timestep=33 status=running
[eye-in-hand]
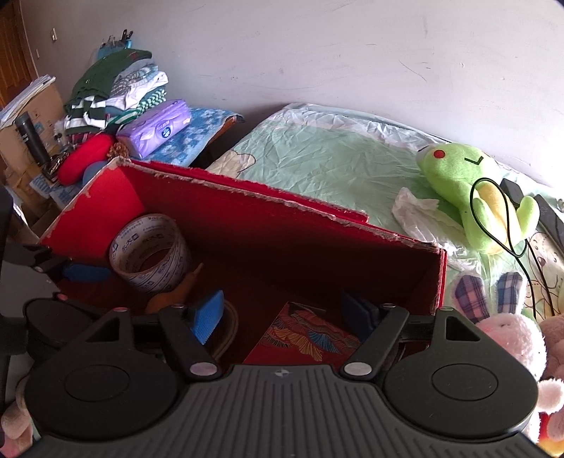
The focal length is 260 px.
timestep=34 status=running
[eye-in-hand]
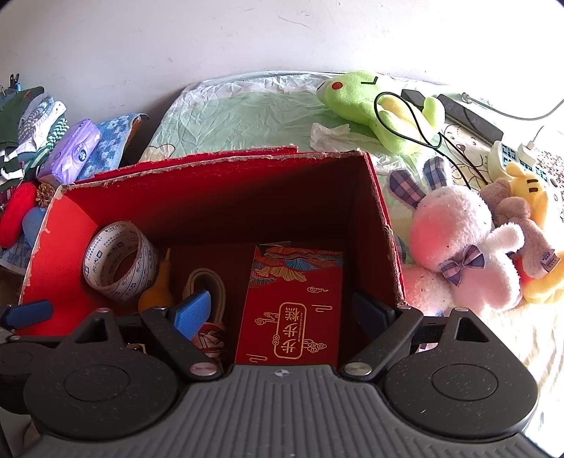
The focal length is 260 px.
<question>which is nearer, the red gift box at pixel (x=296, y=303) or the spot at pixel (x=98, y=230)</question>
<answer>Should be the red gift box at pixel (x=296, y=303).</answer>
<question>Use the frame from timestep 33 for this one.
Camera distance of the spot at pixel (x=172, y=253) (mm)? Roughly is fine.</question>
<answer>Estimated at 241 mm.</answer>
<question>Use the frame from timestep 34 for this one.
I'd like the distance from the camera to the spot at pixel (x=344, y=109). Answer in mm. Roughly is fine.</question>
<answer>The depth is 375 mm.</answer>
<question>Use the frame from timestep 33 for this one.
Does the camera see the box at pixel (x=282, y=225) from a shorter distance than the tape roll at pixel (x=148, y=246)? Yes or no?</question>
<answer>yes</answer>
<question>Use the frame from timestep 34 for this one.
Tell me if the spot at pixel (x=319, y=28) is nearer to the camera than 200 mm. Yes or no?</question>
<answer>no</answer>
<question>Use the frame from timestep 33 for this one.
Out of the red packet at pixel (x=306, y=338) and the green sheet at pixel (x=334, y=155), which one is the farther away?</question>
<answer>The green sheet, I'd say.</answer>
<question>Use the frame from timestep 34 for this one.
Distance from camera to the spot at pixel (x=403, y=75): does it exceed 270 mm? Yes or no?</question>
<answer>yes</answer>
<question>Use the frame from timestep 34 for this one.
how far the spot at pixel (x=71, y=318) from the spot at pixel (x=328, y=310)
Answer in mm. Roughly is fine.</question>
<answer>About 271 mm.</answer>
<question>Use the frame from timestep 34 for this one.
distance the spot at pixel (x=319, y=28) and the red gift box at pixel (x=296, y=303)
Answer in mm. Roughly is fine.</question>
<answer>About 541 mm apart.</answer>
